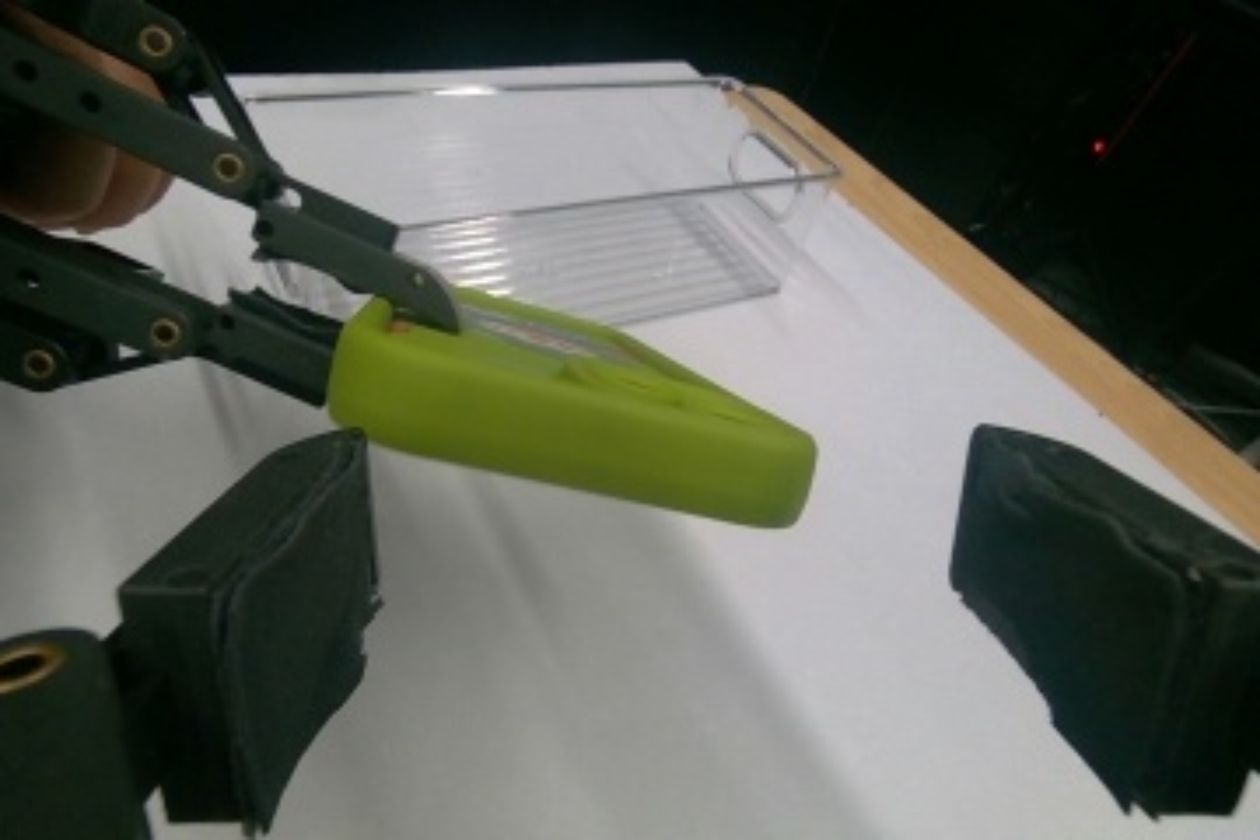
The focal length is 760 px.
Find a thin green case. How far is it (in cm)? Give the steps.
Position in the image: (533, 393)
Edges: (337, 349), (812, 452)
Size in pixels = √((812 − 337)² + (452 − 349)²) = 486 px
Physical size ≈ 6.9 cm
Depth = focal length × physical size / size in pixels = 760 × 6.9 / 486 = 10.8 cm
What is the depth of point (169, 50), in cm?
12.9
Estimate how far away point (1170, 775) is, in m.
0.065
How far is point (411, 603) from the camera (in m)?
0.248
